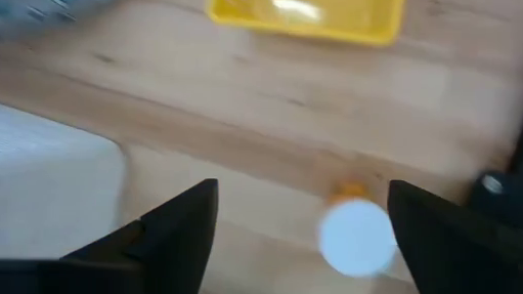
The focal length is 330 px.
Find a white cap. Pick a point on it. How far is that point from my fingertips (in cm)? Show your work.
Where the fingertips would meet: pixel (304, 193), depth ~ 10.9 cm
White cap: pixel (356, 237), depth ~ 19.3 cm
Ahead = object depth - fingertip depth = 19.3 - 10.9 = 8.4 cm
Right of the fingertips ~ 3.8 cm
Down from the fingertips ~ 4.0 cm
Distance = sqrt(ahead**2 + right**2 + down**2) = sqrt(8.4**2 + 3.8**2 + 4.0**2) = 10.0 cm
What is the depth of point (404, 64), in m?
0.241
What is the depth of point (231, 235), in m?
0.280
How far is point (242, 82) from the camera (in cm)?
26.4
